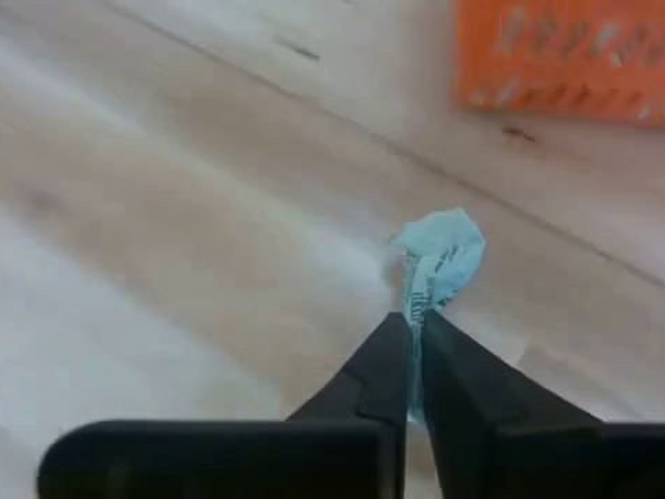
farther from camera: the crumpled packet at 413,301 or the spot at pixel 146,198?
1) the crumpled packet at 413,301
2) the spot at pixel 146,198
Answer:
2)
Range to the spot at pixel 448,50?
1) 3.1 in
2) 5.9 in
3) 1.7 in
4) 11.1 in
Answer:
2)
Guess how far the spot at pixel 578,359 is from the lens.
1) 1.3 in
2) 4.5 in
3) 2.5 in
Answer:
2)
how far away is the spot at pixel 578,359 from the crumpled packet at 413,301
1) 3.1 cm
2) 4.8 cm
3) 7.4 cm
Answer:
2)
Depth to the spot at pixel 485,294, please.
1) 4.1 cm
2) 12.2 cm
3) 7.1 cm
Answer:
2)
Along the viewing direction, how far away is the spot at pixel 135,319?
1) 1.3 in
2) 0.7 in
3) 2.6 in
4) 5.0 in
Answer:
4)
